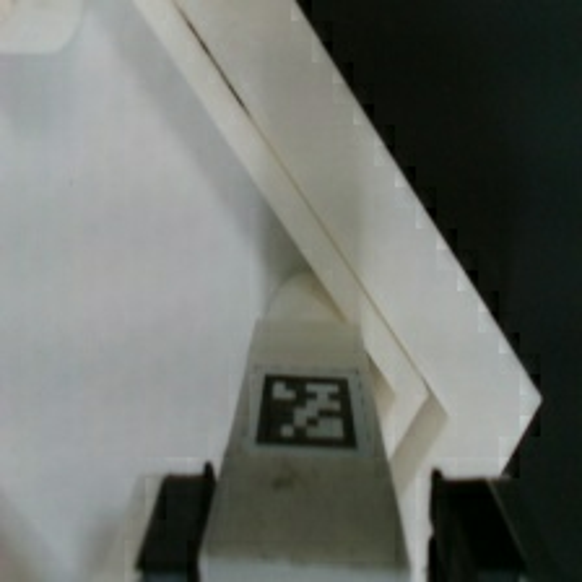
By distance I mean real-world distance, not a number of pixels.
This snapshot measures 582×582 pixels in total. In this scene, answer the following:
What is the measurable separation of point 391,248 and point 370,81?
38 mm

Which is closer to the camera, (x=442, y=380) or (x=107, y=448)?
(x=442, y=380)

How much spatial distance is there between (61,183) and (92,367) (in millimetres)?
40

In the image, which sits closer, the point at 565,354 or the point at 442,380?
the point at 442,380

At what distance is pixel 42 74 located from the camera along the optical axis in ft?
0.459

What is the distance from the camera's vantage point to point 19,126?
14.3 centimetres

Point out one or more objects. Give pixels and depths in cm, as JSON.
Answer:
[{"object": "leg", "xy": [318, 417], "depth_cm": 8.8}]

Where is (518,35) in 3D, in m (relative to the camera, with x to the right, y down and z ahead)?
(0.073, -0.047, 0.136)

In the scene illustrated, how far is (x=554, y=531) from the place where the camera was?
0.161m

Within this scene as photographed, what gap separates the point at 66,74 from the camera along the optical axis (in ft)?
0.459

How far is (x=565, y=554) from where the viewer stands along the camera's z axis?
163mm

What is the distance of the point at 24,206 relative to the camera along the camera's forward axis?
14.7 centimetres

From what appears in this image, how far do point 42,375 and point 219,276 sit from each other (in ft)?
0.236

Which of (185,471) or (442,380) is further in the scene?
(185,471)

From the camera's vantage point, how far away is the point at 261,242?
0.147 m

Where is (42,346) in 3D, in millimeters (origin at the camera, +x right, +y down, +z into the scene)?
(-95, 13, 155)

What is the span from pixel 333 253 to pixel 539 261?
80 mm

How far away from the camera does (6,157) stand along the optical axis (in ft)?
0.474
